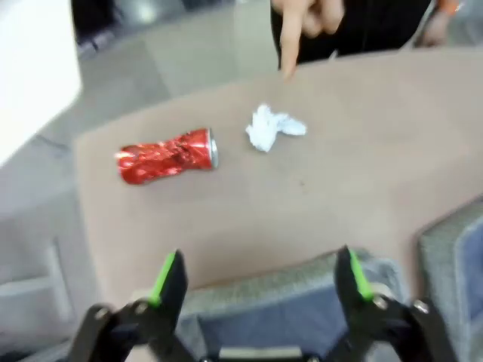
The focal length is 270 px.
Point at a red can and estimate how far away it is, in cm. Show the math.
Position in the image: (143, 162)
Opposite edges: (164, 142), (171, 175)
Apparent size = sqrt((171 - 164)^2 + (175 - 142)^2) = 34 px
Actual size ≈ 4.2 cm
Depth = focal length * actual size / apparent size = 270 * 4.2 / 34 = 33.4 cm
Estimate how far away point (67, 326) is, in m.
1.15
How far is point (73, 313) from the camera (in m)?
1.16
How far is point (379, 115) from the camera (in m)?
0.36
